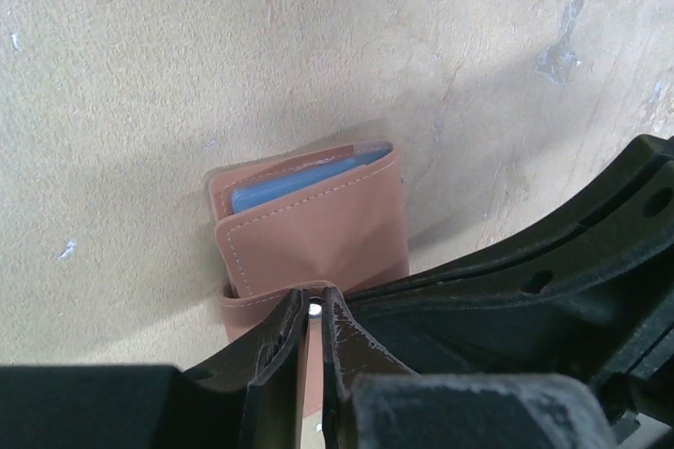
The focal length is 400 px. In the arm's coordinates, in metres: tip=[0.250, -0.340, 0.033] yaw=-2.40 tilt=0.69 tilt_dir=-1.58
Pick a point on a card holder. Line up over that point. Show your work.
Card holder: at (319, 238)
Spot straight below the gripper: (288, 270)
Gap right in the picture: about 0.006 m
Gap up in the picture: about 0.019 m
Picture right, in the arm's axes = (cos(yaw), sin(yaw)) = (cos(-2.40), sin(-2.40)) = (-0.737, -0.675)
Picture up, in the arm's axes = (-sin(yaw), cos(yaw)) = (0.675, -0.737)
Move = gap right * picture right + gap up * picture up = 0.006 * (-0.737, -0.675) + 0.019 * (0.675, -0.737) = (0.008, -0.018) m
Target = tip + move = (0.250, -0.340) + (0.008, -0.018) = (0.258, -0.358) m
Distance to move = sqrt(0.008^2 + (-0.018)^2) = 0.01970 m
Already lined up (within 0.02 m)? 0.01970 < 0.02, so yes
